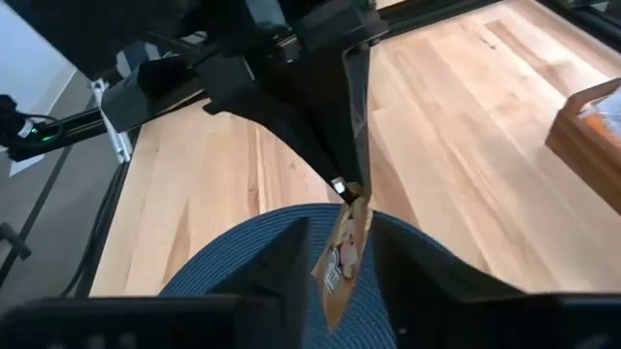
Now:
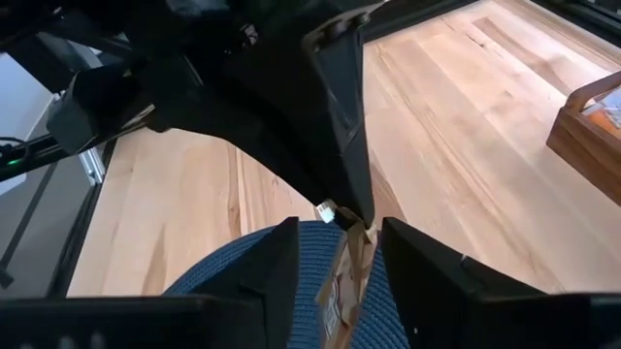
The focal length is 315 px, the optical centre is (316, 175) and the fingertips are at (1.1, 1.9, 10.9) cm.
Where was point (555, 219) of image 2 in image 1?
[547, 211]
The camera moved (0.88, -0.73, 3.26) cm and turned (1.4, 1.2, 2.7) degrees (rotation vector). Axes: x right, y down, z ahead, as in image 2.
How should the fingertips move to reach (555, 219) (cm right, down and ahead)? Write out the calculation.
Same point in image 1: (547, 211)
Lens distortion: small
Without the rotation = (547, 211) rotated by (-1.4, -1.2, -2.7) degrees = (539, 208)
Shift in x = 539 - 555 = -16 px
Pixels from centre = 539 - 316 = 223 px
Depth = (focal length * move right - pixels from centre * move ahead) / shift = (315 * 0.88 - 223 * 3.26) / (-16) = (277.2 - 726.98) / (-16) = -449.78 / (-16) = 28.1 cm
Right of the camera ≈ 21.6 cm
Down from the camera ≈ 4.0 cm
From the fingertips = (right, down, depth) - fingertips = (21.6, 4.0, 28.1) - (1.1, 1.9, 10.9) = (20.5, 2.1, 17.2) cm
Would closing now pinch that exact spot? no
